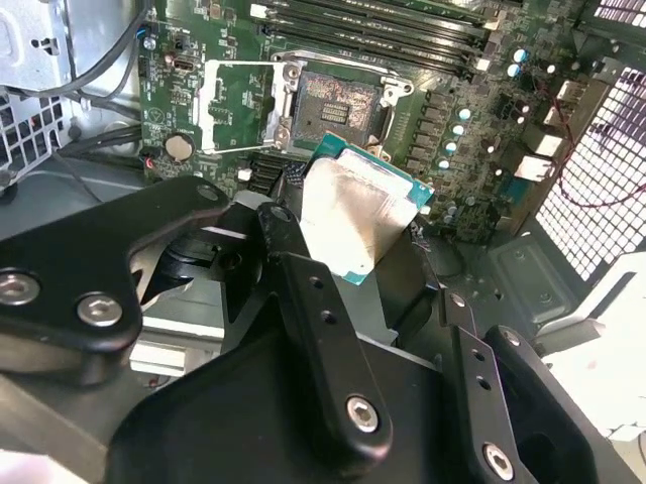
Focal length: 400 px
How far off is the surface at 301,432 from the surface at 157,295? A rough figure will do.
about 0.05 m

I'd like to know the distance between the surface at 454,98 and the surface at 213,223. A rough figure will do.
about 0.25 m

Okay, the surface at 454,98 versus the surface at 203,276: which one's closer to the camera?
the surface at 203,276

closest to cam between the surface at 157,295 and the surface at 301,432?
the surface at 301,432

